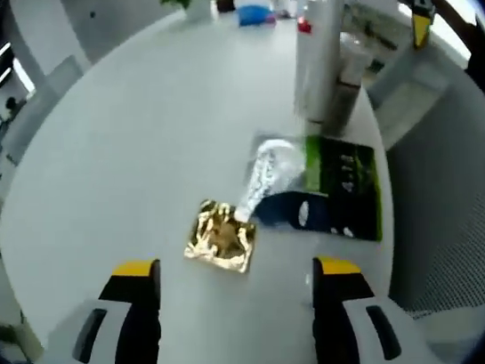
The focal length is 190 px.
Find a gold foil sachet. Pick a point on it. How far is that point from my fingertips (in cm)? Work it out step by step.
Where the fingertips would meet: at (225, 252), depth ≈ 12.4 cm
Gold foil sachet: at (222, 241), depth ≈ 17.2 cm
Forward = object depth - fingertip depth = 17.2 - 12.4 = 4.8 cm
Right of the fingertips ≈ -0.3 cm
Down from the fingertips ≈ 0.8 cm
Distance = √(forward² + right² + down²) = √(4.8² + (-0.3)² + 0.8²) = 4.9 cm
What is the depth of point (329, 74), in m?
0.129
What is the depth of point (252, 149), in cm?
21.8
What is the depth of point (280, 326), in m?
0.125
